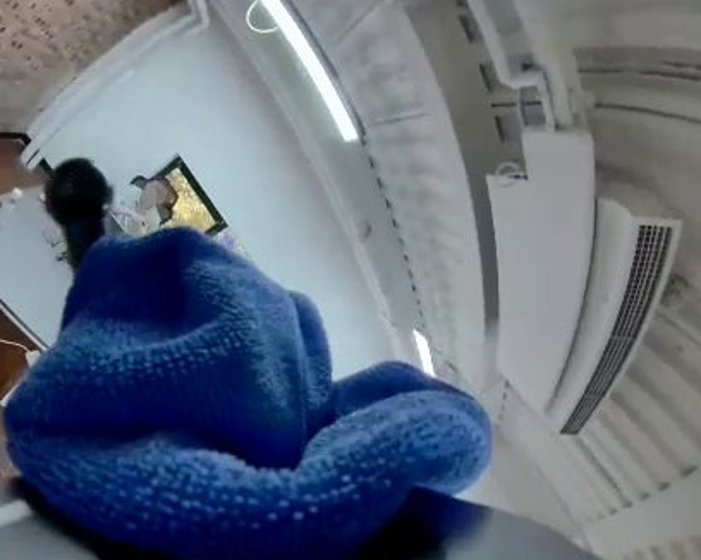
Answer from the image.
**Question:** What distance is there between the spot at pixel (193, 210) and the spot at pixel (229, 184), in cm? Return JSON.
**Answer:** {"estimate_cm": 59}

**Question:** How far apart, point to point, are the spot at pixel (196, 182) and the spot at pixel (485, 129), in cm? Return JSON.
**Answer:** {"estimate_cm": 258}

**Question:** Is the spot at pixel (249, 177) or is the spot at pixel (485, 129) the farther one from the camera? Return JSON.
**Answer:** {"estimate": "spot at pixel (249, 177)"}

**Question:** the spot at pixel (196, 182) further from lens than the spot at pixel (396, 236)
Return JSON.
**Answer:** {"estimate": false}

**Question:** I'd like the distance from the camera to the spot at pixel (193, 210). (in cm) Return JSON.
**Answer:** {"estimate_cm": 263}

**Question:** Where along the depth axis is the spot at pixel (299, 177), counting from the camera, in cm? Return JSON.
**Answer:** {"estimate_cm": 279}

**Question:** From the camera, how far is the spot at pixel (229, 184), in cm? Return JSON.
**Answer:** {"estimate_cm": 251}

